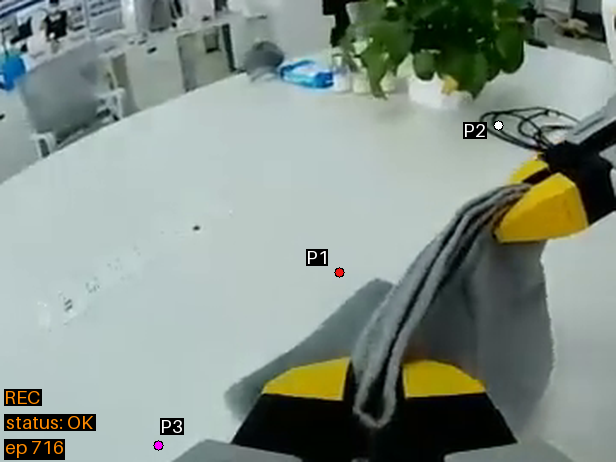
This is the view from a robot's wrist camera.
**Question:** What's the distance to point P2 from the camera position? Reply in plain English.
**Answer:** Approximately 59.6 cm.

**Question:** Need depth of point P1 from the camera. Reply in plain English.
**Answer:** I'd say 37.0 cm.

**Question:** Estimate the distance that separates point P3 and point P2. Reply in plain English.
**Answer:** Roughly 70.9 cm in a straight line.

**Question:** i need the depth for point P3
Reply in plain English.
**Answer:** 24.2 cm.

